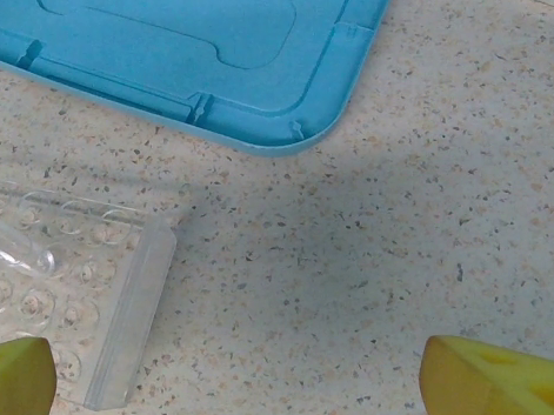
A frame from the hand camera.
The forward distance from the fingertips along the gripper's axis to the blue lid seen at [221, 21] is 20cm.
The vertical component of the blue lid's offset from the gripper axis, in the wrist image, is 4cm up.
